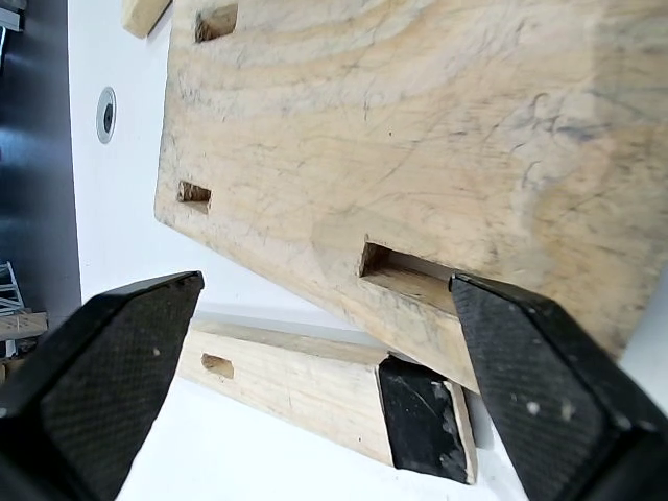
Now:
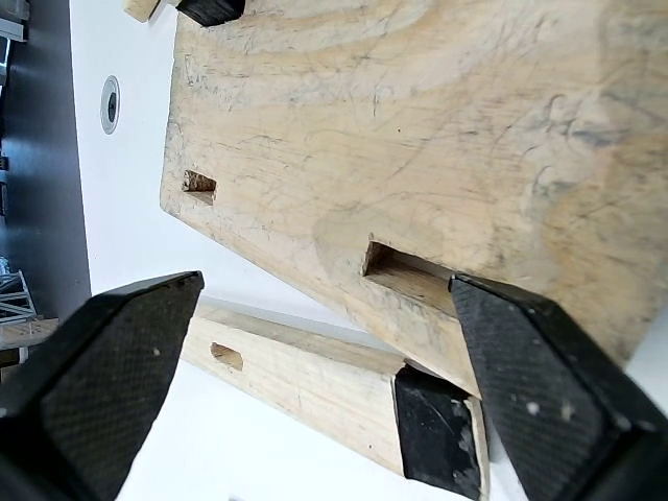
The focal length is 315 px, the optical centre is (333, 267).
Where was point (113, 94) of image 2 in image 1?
[109, 105]
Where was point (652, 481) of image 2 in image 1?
on the gripper
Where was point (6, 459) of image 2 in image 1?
on the gripper
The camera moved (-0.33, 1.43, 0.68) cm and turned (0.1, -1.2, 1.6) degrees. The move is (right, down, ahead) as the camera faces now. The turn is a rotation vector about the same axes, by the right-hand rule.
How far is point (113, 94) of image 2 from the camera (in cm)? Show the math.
Match in image 1: (109, 105)
Lens distortion: small
With the camera's turn undone = (109, 105) rotated by (-0.1, 1.2, -1.6) degrees = (115, 114)
Parallax in y = 114 - 94 = 20 px
Pixels from centre = 114 - 267 = -153 px
Depth = (focal length · move down - pixels from centre · move ahead) / parallax = (315 · 1.43 - (-153) · 0.68) / 20 = (450.45 - (-104.04)) / 20 = 554.49 / 20 = 27.7 cm
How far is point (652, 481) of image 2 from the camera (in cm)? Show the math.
Match in image 1: it moves with the camera, so can't triangulate
Depth by eye ≈ 4.1 cm
